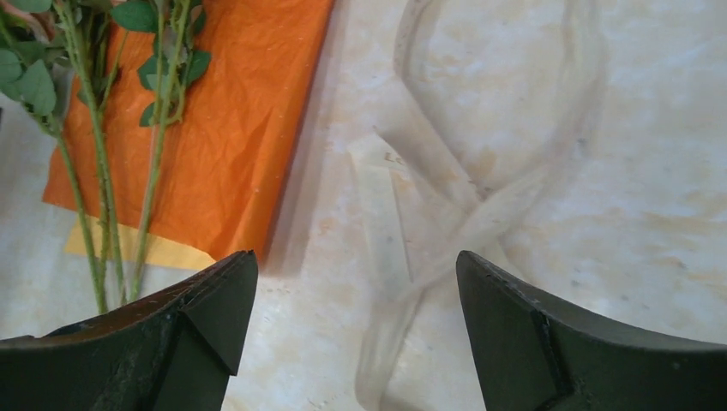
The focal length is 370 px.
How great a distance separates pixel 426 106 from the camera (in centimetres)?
24.9

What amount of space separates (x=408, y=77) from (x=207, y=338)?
213 millimetres

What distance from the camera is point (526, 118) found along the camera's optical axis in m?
0.228

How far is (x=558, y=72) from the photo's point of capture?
0.226 m

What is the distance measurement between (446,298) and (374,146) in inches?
4.35

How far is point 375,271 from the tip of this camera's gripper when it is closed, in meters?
0.098

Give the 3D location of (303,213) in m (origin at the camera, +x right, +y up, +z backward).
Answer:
(-0.044, -0.004, -0.266)

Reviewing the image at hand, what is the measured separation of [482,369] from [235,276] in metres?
0.086

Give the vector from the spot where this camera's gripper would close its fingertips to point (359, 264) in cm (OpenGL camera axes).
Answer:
(0.1, -1.7, -10.0)

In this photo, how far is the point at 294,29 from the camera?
0.270 meters

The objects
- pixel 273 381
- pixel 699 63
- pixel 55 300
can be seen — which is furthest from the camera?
pixel 55 300

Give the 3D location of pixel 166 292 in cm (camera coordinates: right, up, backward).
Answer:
(-5.3, -2.3, -9.9)

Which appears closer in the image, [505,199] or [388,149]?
[505,199]

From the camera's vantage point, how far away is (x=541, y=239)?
217 mm

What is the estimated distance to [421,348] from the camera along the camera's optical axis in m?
0.229

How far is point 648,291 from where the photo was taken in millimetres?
197

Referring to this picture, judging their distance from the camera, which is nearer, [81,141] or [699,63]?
[699,63]

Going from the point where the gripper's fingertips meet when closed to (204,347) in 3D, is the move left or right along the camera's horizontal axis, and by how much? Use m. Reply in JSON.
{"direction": "left", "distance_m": 0.039}

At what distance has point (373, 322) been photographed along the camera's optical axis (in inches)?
9.45

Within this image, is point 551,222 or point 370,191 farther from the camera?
point 370,191

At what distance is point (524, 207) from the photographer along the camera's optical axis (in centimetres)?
22.2

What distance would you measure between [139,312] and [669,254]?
24.3 cm

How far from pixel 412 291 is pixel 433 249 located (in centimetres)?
3.0

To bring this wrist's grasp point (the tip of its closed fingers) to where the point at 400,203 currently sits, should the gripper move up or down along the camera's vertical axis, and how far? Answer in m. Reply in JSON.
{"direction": "up", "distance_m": 0.023}

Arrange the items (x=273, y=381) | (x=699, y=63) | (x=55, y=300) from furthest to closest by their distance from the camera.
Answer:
(x=55, y=300) > (x=273, y=381) > (x=699, y=63)

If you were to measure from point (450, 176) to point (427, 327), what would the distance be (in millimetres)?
96

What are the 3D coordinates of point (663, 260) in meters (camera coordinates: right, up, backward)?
(0.161, -0.028, -0.197)
